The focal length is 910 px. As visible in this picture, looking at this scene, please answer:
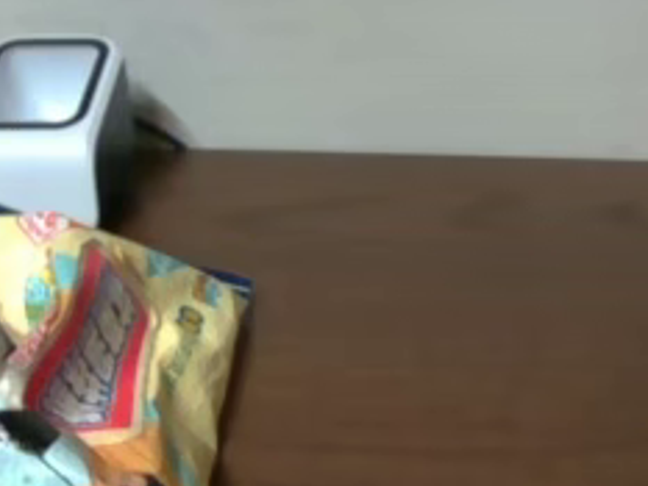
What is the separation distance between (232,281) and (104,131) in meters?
0.122

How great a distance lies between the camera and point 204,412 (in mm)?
345

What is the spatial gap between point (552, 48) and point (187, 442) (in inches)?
14.37

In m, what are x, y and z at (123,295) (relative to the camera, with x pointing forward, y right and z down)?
(0.344, -0.074, 0.020)

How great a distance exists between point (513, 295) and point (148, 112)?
0.984 feet

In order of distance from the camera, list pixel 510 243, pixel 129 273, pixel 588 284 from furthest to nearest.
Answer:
1. pixel 510 243
2. pixel 588 284
3. pixel 129 273

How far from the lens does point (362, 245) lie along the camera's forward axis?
1.635ft

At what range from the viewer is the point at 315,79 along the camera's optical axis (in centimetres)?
59.4

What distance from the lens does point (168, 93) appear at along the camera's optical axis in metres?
0.614

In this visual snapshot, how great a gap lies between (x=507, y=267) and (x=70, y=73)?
272 millimetres

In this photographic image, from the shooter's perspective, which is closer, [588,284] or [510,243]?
[588,284]

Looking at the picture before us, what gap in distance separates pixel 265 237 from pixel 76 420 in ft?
0.790

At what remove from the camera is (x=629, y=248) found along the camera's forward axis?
481 mm

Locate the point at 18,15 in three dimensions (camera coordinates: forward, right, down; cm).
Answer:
(60.4, -19.7, -14.7)

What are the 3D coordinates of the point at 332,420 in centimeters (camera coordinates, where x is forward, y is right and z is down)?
(36.9, 0.4, 7.3)

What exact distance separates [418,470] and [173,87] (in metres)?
0.358

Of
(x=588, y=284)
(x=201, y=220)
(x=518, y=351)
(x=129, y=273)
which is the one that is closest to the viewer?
(x=129, y=273)

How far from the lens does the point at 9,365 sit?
0.279 metres

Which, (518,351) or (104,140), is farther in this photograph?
(104,140)

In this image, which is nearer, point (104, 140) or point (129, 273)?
point (129, 273)

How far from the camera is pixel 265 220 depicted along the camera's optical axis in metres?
0.528

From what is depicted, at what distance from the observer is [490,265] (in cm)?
47.3

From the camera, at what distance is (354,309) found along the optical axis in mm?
441
